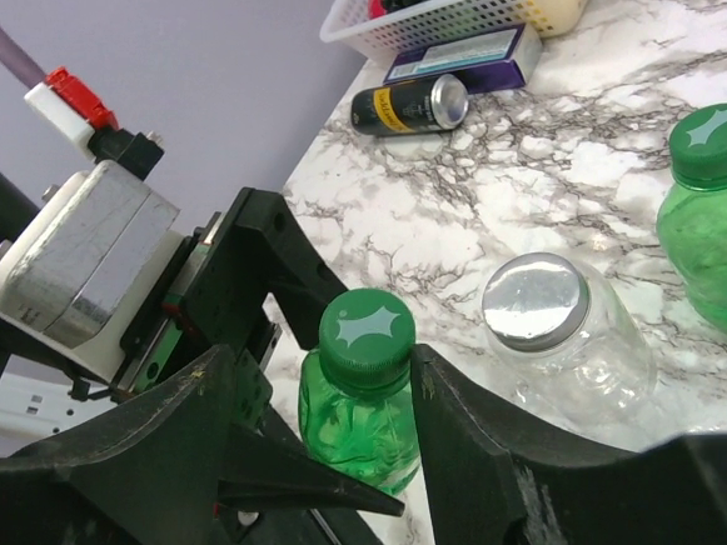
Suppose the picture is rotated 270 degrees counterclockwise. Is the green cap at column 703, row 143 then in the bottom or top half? bottom
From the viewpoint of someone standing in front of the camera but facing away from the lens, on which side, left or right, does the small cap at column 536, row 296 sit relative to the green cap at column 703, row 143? left
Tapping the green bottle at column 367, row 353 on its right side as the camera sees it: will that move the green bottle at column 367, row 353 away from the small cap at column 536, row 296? yes
